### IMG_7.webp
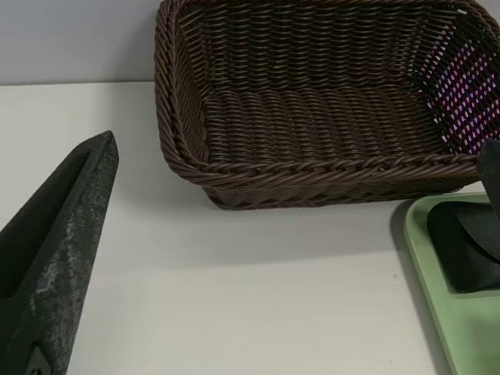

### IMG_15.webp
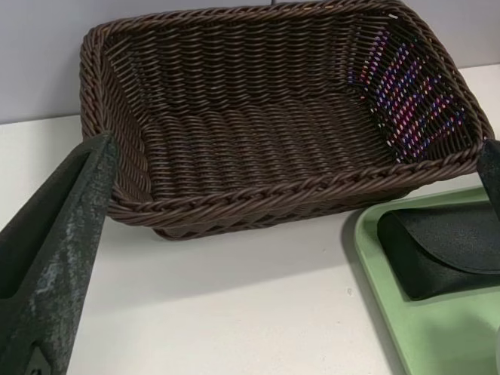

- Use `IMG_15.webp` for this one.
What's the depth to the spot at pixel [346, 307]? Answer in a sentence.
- The distance from the camera to the spot at pixel [346, 307] comes out to 382 mm.
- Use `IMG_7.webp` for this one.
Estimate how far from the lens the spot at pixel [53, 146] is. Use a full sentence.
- The image puts the spot at pixel [53, 146] at a depth of 443 mm.
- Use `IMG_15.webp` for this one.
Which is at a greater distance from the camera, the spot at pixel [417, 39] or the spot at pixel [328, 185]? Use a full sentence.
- Between the spot at pixel [417, 39] and the spot at pixel [328, 185], the one lying at greater depth is the spot at pixel [417, 39].
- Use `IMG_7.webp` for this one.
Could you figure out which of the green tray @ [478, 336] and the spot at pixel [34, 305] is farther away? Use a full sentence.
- Of the two, the green tray @ [478, 336] and the spot at pixel [34, 305], the farther is the green tray @ [478, 336].
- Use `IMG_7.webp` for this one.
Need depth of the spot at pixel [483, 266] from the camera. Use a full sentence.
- The image puts the spot at pixel [483, 266] at a depth of 374 mm.
